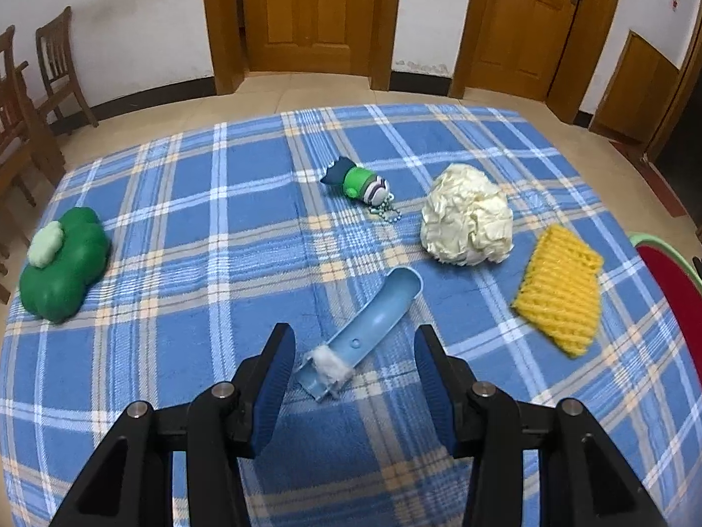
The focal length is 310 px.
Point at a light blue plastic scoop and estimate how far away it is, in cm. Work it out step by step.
Pixel: (367, 327)
Edges: (305, 391), (413, 269)
Span in the image = √((413 - 305)² + (391 - 269)²) = 163 px
True span ≈ 7.7 cm
Depth = focal length · true span / span in the image = 310 · 7.7 / 163 = 14.6 cm
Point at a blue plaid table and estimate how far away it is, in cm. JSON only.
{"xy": [201, 222], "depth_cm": 18.9}
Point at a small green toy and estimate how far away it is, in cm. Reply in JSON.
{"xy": [358, 184], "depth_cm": 19.4}
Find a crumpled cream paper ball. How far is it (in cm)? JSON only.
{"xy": [465, 222], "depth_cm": 15.0}
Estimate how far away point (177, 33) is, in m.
1.102
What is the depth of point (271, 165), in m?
0.227
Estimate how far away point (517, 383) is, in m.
0.135
